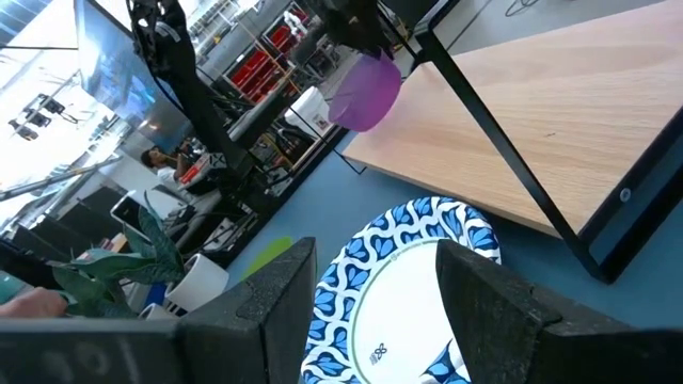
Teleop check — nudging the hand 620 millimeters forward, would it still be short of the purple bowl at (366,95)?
No
